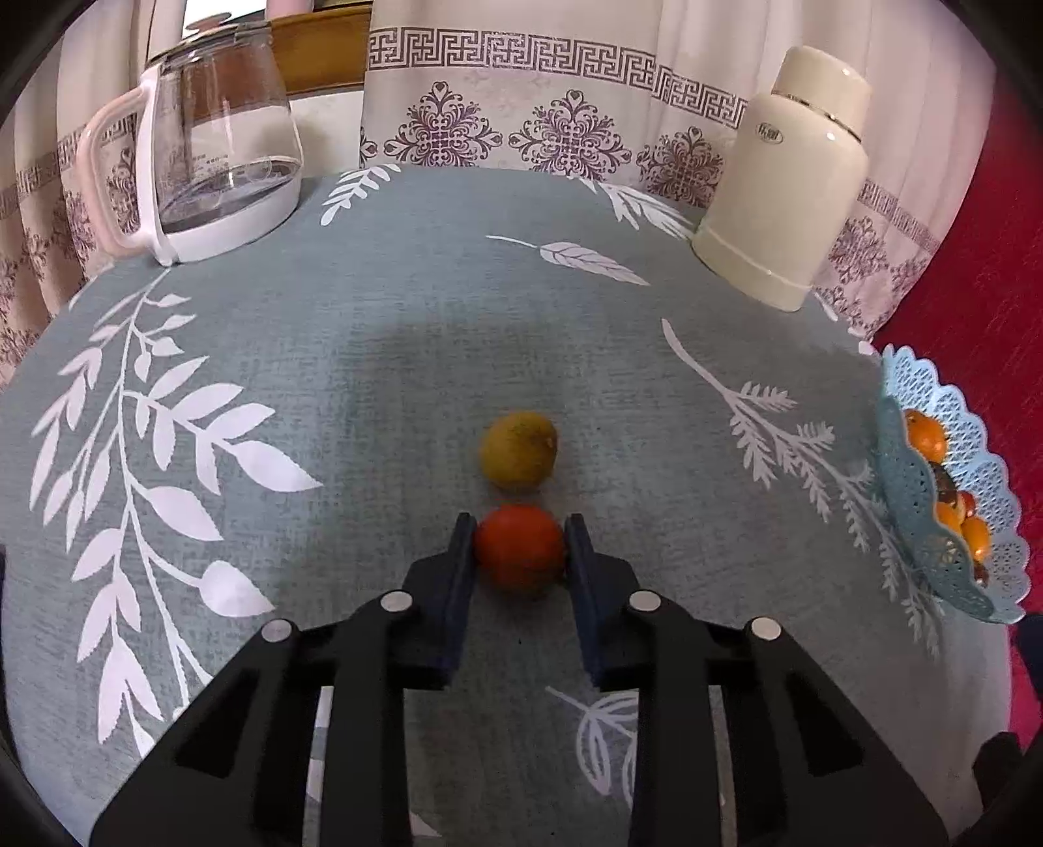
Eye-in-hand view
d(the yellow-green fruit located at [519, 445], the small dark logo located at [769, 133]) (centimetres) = 31.7
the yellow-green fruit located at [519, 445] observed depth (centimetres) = 13.0
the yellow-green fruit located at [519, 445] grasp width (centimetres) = 2.6
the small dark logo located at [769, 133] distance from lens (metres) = 0.204
